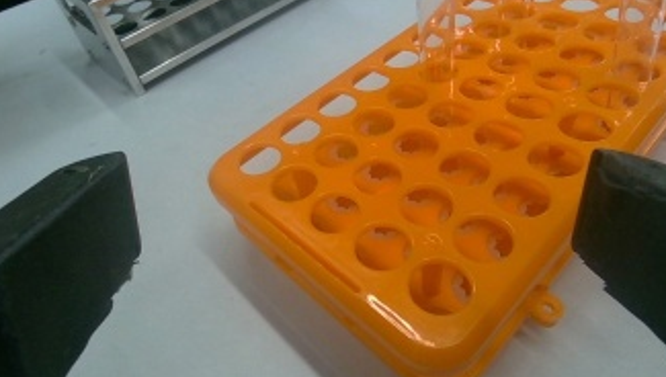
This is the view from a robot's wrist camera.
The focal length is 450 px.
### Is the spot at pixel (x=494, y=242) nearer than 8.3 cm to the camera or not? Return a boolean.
false

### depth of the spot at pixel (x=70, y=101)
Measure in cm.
33.2 cm

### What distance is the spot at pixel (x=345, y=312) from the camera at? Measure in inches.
5.5 in

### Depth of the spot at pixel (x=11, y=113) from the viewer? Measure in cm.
33.2 cm

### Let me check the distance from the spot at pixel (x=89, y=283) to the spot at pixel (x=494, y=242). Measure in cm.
11.8 cm

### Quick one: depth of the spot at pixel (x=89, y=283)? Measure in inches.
2.9 in

